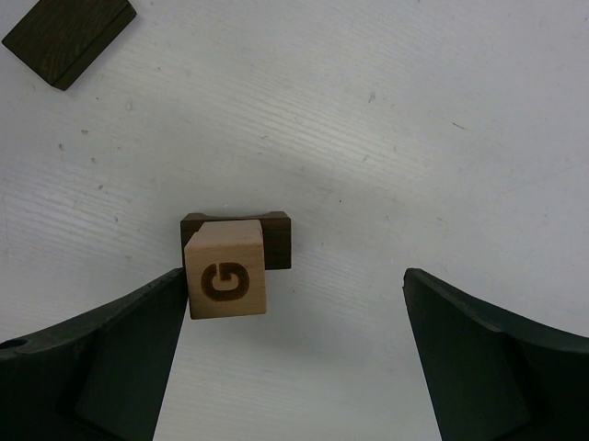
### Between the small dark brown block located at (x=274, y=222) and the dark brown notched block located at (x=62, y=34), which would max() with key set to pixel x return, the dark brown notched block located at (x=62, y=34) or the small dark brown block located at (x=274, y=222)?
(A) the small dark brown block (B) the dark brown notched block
A

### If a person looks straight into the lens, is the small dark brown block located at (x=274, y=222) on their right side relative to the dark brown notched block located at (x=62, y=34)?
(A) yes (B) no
B

